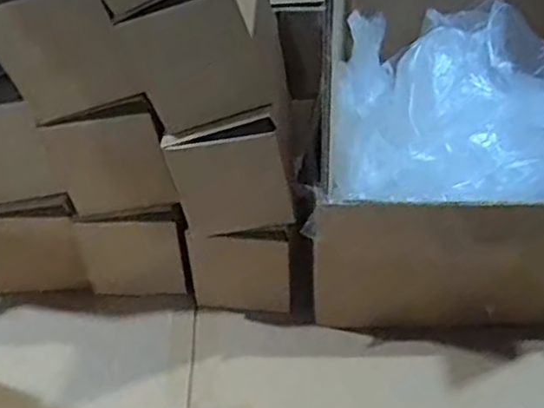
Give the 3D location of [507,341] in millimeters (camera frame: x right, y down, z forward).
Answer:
(218, 127, 585)

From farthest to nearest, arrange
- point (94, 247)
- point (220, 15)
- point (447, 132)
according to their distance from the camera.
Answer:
point (94, 247), point (447, 132), point (220, 15)

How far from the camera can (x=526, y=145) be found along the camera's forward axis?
548 millimetres

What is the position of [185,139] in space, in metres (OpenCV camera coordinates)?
(-0.066, -0.050, 0.521)

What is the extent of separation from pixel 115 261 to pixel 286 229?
0.171 meters

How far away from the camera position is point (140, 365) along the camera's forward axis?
589 millimetres

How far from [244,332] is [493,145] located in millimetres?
280

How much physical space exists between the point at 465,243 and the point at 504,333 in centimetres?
9.8

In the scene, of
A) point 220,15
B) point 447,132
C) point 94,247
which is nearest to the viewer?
point 220,15

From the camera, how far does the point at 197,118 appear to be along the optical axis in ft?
1.679

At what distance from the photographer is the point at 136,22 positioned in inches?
18.88

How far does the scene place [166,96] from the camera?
1.658 ft

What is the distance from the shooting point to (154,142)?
54.0cm

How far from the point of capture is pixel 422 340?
0.593 metres

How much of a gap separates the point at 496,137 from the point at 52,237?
404 millimetres

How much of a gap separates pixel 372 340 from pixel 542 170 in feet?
0.702

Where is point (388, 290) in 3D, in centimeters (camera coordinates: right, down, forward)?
(10.6, 7.8, 58.5)

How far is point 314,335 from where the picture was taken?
599 mm

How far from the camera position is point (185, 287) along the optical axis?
2.075 ft

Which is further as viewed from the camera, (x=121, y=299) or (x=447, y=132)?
(x=121, y=299)

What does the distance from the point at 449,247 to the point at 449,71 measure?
0.162 metres

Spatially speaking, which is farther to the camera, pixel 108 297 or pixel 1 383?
pixel 108 297
